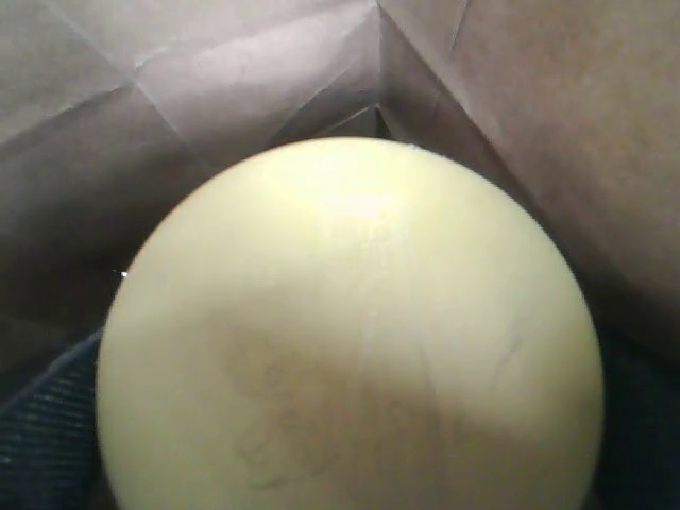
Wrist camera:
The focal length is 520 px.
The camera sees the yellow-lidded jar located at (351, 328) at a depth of 3.1 inches.
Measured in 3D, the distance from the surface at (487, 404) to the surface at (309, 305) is 1.1 inches.
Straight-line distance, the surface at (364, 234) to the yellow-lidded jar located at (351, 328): 0.6 inches.
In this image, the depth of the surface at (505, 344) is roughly 3.1 inches.
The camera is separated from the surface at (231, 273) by 3.3 inches.
